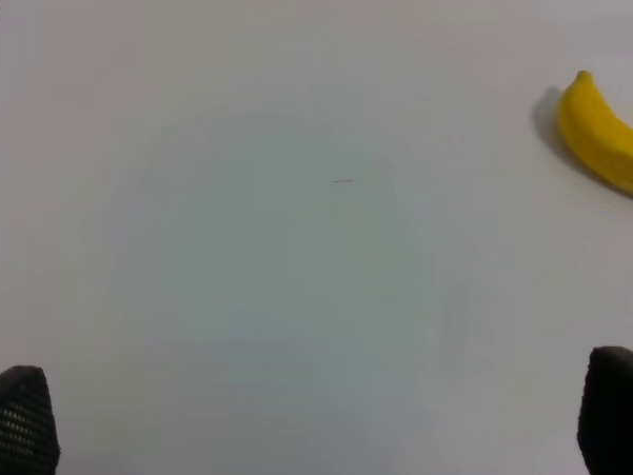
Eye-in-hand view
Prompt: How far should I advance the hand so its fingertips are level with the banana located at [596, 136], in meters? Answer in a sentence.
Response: Counting only the direction the gripper points, the banana located at [596, 136] is ahead of the jaw tips by 0.330 m.

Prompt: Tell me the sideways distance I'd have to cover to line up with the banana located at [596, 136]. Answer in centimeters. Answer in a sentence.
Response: For the fingers to line up with the banana located at [596, 136], the hand should shift 20.0 cm to the right.

